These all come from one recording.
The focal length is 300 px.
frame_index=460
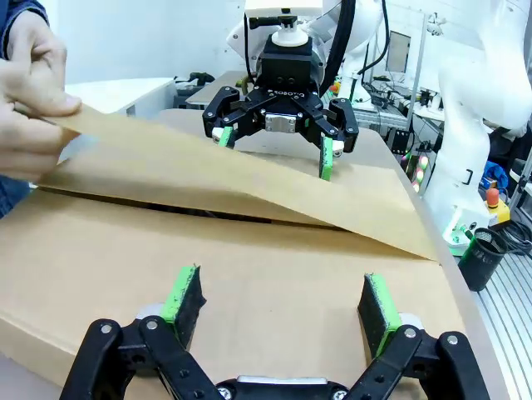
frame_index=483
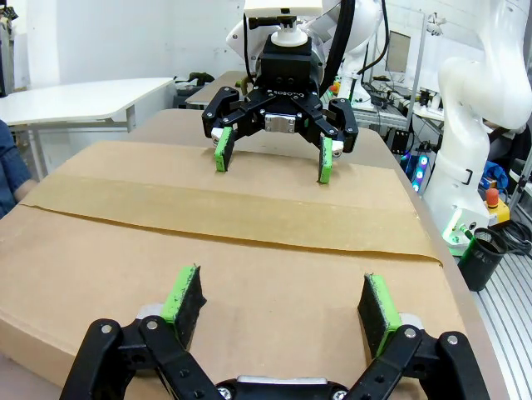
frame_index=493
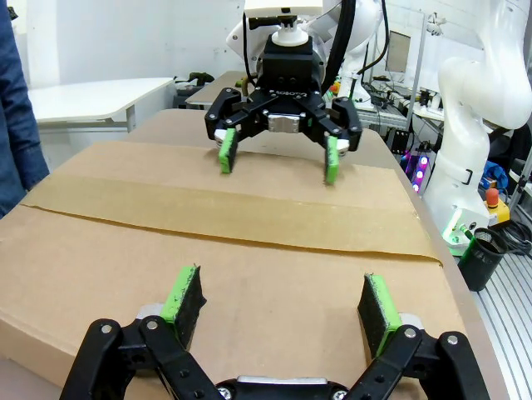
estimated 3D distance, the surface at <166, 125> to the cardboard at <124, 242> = 22 inches
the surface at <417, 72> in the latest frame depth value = 54 inches
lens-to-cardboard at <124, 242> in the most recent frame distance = 7 inches
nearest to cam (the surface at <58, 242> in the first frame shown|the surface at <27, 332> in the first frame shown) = the surface at <27, 332> in the first frame shown
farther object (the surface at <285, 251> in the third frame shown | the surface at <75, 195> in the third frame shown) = the surface at <75, 195> in the third frame shown
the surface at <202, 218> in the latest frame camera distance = 8 inches
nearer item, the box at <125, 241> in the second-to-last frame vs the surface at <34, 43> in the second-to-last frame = the box at <125, 241> in the second-to-last frame
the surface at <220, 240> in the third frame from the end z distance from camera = 8 inches
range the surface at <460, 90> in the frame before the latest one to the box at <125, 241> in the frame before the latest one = 24 inches
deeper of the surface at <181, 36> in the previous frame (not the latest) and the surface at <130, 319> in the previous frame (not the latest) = the surface at <181, 36> in the previous frame (not the latest)
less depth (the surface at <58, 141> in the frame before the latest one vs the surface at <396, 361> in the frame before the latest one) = the surface at <396, 361> in the frame before the latest one
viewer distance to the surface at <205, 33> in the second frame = 108 inches
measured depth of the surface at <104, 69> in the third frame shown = 67 inches
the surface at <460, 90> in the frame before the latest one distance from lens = 19 inches
